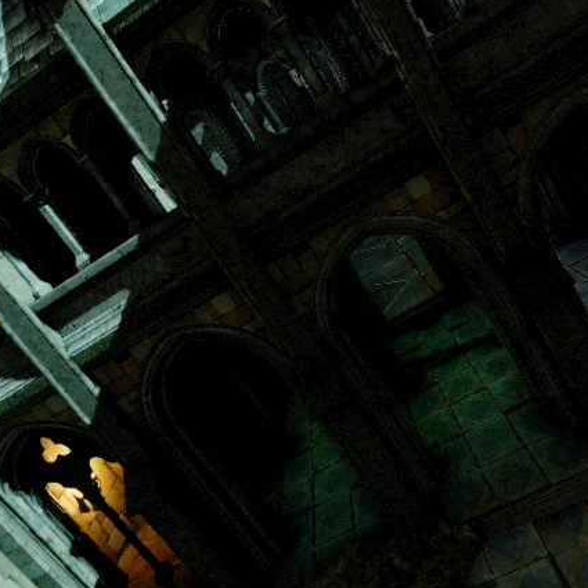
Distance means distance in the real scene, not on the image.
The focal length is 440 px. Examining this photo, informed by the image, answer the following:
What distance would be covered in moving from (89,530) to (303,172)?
29.1ft

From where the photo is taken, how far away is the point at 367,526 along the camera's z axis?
8.13 m

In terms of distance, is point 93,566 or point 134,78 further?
point 93,566

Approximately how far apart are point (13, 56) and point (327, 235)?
15.8ft

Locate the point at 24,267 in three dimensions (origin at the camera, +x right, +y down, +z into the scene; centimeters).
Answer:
(-403, -44, 662)

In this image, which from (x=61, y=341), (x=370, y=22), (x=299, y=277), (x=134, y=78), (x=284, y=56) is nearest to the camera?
(x=370, y=22)

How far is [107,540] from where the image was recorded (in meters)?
10.2

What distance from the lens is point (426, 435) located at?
8.92 meters

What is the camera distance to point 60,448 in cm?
1017

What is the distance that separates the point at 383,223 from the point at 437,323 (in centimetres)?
647

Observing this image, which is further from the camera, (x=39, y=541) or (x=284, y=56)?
(x=284, y=56)

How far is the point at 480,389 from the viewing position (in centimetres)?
905

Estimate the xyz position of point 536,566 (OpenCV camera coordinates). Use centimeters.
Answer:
(316, 348, 629)

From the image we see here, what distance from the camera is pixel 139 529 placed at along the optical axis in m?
11.1

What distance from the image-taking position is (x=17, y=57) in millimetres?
5418

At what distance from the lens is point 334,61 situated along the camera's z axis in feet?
33.0

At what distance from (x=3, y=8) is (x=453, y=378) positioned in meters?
10.3

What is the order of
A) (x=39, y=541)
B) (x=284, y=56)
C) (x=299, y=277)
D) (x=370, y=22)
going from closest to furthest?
(x=370, y=22)
(x=299, y=277)
(x=39, y=541)
(x=284, y=56)

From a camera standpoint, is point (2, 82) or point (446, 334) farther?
point (446, 334)

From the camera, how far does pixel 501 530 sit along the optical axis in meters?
6.92

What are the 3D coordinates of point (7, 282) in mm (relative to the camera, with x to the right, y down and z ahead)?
(-4012, -202, 6238)

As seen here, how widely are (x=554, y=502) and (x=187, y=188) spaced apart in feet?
22.2

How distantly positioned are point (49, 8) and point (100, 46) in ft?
2.30
